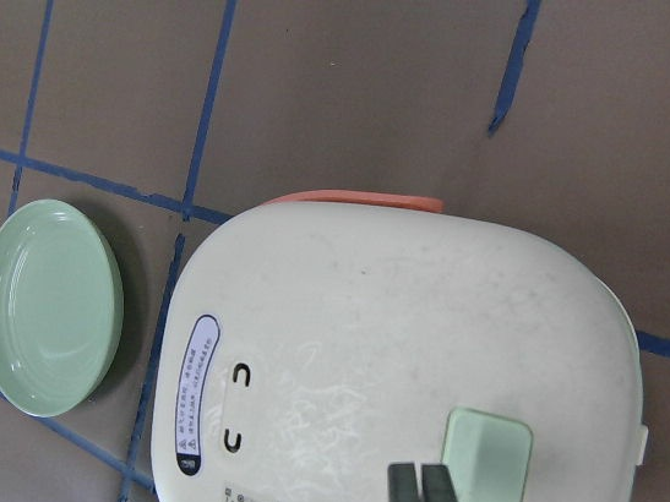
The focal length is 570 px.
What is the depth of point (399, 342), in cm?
18.3
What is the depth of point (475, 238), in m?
0.18
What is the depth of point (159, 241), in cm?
48.5
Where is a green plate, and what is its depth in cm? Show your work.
Location: (50, 294)
Edge pixels: (50, 200), (50, 415)
Size in the image = 415 - 200 = 215 px
Actual size ≈ 19.7 cm
Distance from the camera = focal length × actual size / size in the image = 570 × 19.7 / 215 = 52.2 cm
